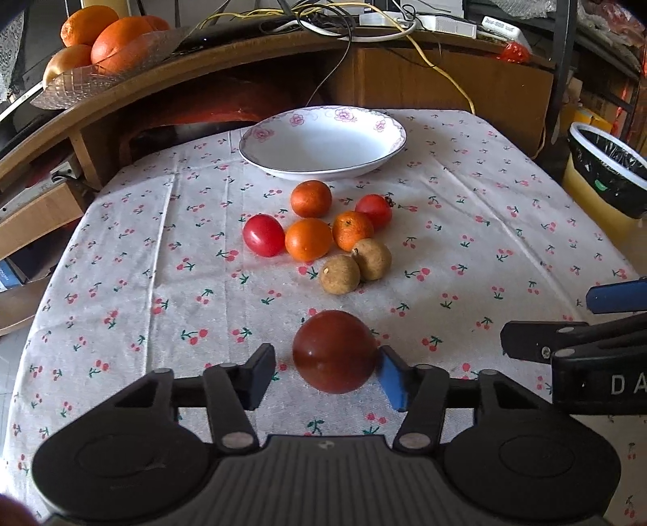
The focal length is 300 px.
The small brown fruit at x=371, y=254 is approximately 1 inch in width.
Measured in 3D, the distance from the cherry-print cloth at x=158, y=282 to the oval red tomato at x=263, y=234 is 4 inches.
